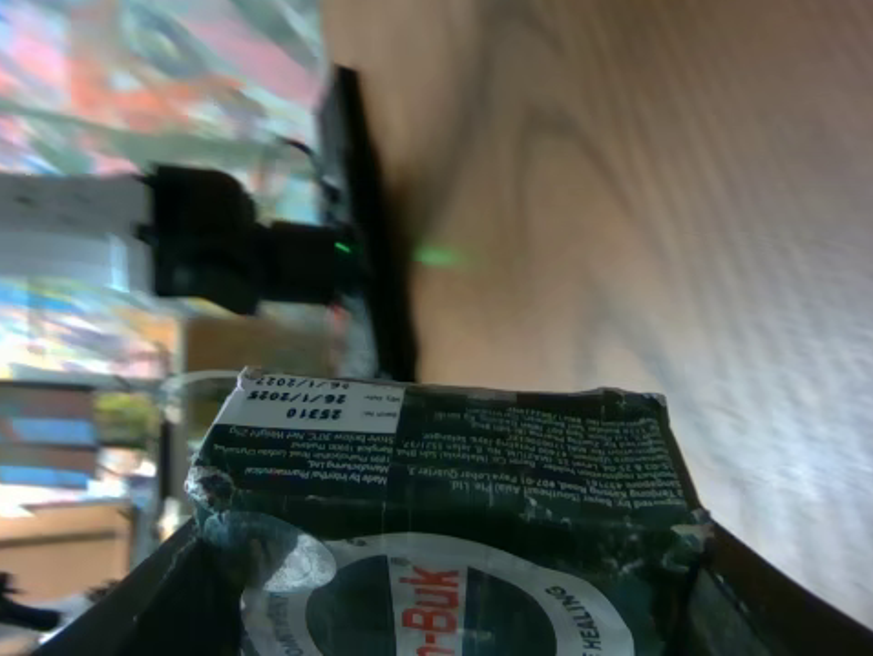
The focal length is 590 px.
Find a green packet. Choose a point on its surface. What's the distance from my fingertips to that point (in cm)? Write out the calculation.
Where the fingertips would meet: pixel (415, 542), depth ~ 9.5 cm
Green packet: pixel (468, 519), depth ~ 6.7 cm
Ahead = object depth - fingertip depth = 6.7 - 9.5 = -2.8 cm
Right of the fingertips ~ 0.6 cm
Down from the fingertips ~ -1.3 cm
Straight-line distance = sqrt(ahead**2 + right**2 + down**2) = sqrt((-2.8)**2 + 0.6**2 + (-1.3)**2) = 3.1 cm
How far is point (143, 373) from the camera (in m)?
1.578
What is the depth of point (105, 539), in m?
2.523
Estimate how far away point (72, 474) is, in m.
2.042
